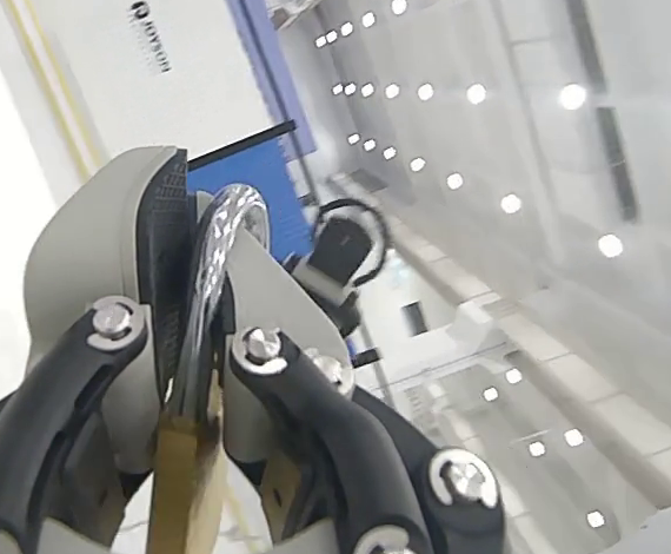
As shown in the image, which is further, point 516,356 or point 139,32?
point 516,356

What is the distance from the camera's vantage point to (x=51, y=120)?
2485 millimetres

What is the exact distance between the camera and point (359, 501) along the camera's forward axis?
0.076m

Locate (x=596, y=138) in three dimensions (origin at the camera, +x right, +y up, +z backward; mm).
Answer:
(2310, 1251, -5493)

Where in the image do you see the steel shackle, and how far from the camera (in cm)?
[225,243], 11.8 cm

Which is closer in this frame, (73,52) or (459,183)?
(73,52)

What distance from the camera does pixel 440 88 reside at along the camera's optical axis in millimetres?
6879

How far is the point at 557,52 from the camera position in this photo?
5397 millimetres

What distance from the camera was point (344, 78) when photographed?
7.453 metres

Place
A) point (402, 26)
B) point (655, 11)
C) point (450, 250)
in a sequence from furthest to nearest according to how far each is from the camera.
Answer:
point (450, 250)
point (402, 26)
point (655, 11)

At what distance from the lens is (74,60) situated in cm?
246.4

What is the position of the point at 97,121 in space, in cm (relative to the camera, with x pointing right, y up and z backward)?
(-118.0, 77.1, -261.3)

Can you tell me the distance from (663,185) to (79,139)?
4696 millimetres

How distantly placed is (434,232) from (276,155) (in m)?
5.150

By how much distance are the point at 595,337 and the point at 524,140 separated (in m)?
2.174

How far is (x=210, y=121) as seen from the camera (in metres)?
2.767

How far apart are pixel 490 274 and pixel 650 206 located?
2238mm

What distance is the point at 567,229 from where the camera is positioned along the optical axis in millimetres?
6330
